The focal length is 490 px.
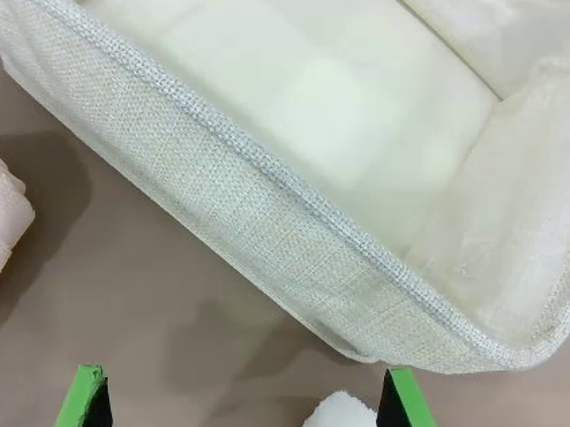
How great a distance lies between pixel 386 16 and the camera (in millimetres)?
294

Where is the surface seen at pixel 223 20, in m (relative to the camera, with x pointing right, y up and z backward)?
(-0.035, 0.111, -0.264)

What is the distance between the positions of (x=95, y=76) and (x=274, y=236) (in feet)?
0.26

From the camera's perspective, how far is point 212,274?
0.799 feet

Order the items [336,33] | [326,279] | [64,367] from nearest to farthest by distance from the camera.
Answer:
[326,279]
[64,367]
[336,33]

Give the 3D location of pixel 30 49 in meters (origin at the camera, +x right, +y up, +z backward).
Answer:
(-0.097, 0.065, -0.163)

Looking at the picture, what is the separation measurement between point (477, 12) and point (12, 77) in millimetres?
278

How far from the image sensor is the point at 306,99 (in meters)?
0.27

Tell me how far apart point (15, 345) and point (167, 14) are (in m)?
0.20

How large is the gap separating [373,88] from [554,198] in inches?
5.12

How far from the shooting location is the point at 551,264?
17.2 centimetres

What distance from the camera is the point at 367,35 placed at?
0.943ft

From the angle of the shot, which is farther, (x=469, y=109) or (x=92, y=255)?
(x=469, y=109)

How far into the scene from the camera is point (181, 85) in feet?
0.41

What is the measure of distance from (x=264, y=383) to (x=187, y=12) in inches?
8.20

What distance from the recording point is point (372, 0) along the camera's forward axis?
0.963 ft

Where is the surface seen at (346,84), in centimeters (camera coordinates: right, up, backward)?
(3.6, 7.6, -27.7)

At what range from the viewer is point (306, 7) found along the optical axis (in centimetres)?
28.0

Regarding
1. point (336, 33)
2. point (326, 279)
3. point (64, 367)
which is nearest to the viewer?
point (326, 279)

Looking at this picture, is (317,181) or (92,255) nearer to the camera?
(92,255)

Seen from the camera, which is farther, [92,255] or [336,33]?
[336,33]

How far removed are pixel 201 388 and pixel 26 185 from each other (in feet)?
0.45

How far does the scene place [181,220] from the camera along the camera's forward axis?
235 mm
